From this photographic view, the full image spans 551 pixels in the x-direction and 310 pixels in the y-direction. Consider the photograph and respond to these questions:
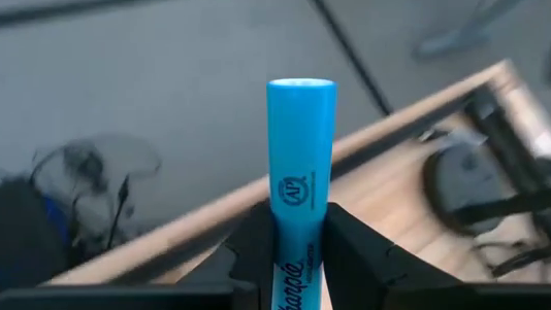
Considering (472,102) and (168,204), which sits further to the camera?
(168,204)

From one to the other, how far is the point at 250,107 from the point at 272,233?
1.326 metres

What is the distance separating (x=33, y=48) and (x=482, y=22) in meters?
2.176

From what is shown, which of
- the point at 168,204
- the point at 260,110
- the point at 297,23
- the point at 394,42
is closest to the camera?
the point at 168,204

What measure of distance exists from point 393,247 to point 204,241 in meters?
0.276

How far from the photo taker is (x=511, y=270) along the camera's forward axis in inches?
18.12

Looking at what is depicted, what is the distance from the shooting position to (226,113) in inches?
52.82

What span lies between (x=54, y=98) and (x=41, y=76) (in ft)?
0.303

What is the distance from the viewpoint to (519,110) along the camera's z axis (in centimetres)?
59.3

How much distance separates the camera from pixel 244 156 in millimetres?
1304

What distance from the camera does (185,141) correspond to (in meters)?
1.238

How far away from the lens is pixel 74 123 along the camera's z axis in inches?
44.18

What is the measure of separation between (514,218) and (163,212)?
38.28 inches

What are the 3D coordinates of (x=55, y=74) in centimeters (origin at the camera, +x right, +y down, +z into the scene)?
(-77.6, -28.3, 115.7)

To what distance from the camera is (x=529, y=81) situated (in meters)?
2.217

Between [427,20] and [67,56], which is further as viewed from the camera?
[427,20]

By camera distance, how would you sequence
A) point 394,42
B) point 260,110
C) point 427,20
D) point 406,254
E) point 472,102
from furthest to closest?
1. point 427,20
2. point 394,42
3. point 260,110
4. point 472,102
5. point 406,254

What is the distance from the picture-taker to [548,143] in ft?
1.942

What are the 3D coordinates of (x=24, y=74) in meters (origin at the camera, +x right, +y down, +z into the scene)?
(-0.859, -0.275, 1.119)

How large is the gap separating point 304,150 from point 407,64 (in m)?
1.974

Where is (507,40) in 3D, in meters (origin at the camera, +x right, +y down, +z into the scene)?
(1.567, -0.775, 2.289)

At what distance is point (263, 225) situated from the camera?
8.7 cm

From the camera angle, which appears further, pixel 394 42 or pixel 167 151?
pixel 394 42
